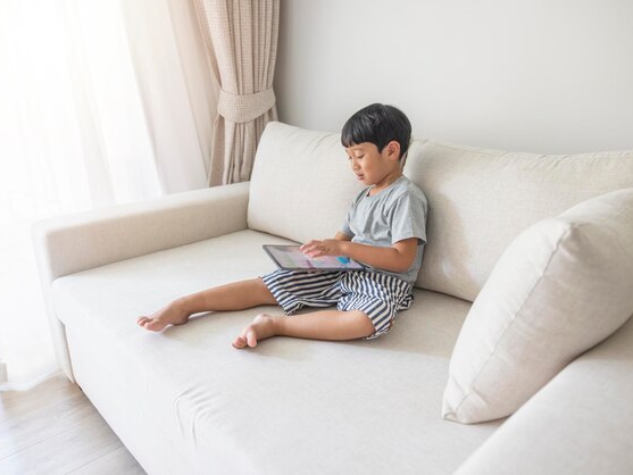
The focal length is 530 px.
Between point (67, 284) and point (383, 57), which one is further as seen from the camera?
point (383, 57)

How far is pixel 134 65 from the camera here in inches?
86.7

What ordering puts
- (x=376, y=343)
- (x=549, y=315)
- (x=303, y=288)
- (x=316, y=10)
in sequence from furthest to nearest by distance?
1. (x=316, y=10)
2. (x=303, y=288)
3. (x=376, y=343)
4. (x=549, y=315)

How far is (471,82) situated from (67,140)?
1.50 metres

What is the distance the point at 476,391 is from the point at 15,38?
6.20 ft

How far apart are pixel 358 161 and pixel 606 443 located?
1.01 m

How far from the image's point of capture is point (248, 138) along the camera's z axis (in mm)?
2406

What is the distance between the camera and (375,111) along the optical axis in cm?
147

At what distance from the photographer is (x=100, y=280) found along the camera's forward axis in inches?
66.2

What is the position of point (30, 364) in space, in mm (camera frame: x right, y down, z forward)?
(-1066, 472, 1955)

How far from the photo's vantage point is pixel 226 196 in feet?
6.97

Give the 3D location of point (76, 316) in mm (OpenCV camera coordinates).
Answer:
(-706, 232, 1548)

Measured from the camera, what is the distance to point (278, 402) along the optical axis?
1.02m

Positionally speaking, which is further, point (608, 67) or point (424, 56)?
point (424, 56)

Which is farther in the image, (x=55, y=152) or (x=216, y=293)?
(x=55, y=152)

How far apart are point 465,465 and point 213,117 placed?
214 cm

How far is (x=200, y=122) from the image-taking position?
244cm

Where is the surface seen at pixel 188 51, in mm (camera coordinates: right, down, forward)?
(-573, -829, 2353)

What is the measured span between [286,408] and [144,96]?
5.56 feet

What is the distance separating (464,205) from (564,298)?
0.66 m

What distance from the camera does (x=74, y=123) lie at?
2028 millimetres

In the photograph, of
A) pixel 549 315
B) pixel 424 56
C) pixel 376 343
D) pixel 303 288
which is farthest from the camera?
pixel 424 56

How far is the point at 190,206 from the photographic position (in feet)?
6.58
